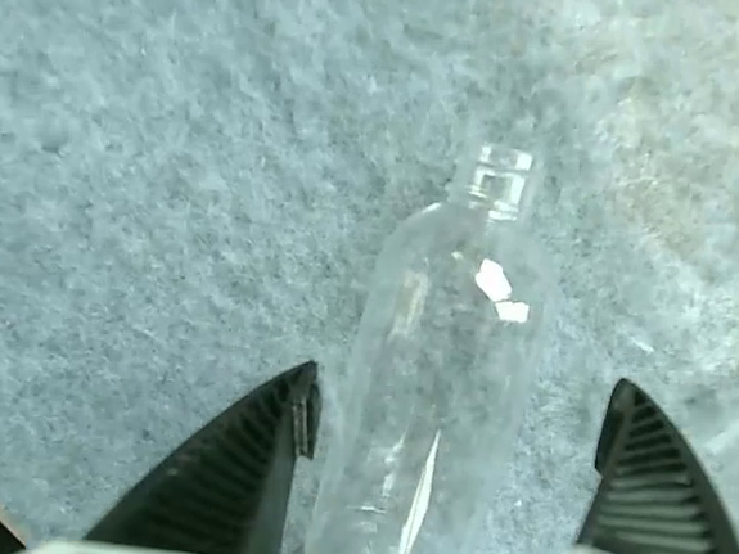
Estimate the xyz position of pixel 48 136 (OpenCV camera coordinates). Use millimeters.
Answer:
(-76, -33, 138)

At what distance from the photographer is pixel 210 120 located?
0.453 feet

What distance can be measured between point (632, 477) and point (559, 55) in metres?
0.094

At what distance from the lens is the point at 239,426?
104 millimetres

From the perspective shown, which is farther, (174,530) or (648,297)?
(648,297)

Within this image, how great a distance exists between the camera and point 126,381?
0.515ft

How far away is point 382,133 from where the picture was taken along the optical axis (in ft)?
0.457

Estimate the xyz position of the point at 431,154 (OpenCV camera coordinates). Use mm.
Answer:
(15, -30, 141)

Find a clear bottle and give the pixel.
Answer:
[456,298]

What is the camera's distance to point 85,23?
13.1 centimetres

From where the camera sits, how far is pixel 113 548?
0.075 meters

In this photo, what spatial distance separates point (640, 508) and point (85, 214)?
134mm

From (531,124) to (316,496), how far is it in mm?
117

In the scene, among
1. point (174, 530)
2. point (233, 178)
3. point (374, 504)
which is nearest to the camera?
point (174, 530)

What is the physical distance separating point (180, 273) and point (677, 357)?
0.440 feet

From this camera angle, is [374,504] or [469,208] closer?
[469,208]

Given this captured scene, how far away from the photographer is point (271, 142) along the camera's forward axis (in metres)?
0.140

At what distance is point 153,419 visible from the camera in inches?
6.31
